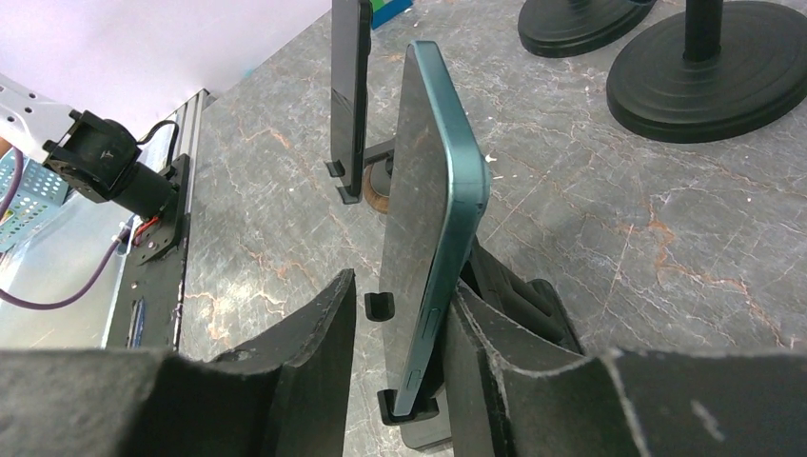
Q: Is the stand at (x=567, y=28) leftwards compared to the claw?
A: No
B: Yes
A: A
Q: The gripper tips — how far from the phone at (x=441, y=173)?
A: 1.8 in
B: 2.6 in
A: B
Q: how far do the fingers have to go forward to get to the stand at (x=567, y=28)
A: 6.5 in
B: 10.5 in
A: B
